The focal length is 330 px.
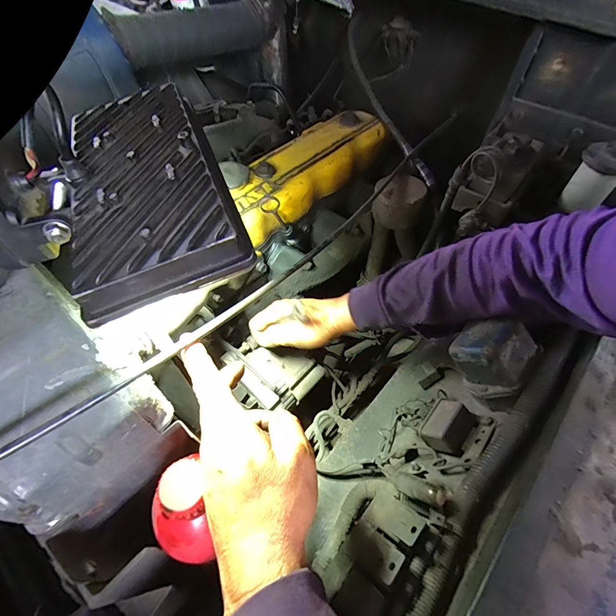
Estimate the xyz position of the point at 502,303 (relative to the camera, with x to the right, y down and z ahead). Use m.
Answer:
(0.186, -0.004, 0.320)

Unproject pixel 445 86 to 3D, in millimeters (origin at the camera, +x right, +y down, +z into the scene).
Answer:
(263, -422, 637)

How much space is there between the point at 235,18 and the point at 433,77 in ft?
1.34

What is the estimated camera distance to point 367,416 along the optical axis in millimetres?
461

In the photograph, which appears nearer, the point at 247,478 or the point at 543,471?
the point at 247,478

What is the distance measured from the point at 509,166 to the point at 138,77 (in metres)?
0.69

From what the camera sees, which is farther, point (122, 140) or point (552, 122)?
point (552, 122)

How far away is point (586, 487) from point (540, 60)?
1.775 ft

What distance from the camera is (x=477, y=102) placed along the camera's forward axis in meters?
0.62

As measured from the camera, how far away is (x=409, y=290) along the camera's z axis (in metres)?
0.38

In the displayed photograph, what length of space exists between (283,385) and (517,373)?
0.30 m

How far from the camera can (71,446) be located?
0.797 feet

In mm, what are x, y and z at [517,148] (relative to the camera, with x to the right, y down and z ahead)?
(277, -212, 443)

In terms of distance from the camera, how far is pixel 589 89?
458mm

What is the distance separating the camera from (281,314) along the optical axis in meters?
0.45

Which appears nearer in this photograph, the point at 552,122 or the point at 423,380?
the point at 423,380

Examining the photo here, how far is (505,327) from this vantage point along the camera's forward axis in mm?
324

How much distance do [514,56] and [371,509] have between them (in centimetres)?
64.5

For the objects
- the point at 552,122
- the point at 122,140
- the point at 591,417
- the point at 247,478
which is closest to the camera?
the point at 247,478

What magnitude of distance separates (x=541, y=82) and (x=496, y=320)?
0.40 meters

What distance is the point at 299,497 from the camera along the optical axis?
21.7 cm

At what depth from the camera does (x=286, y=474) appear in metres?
0.22

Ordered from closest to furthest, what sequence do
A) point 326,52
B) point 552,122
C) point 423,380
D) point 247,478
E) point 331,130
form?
1. point 247,478
2. point 423,380
3. point 552,122
4. point 331,130
5. point 326,52
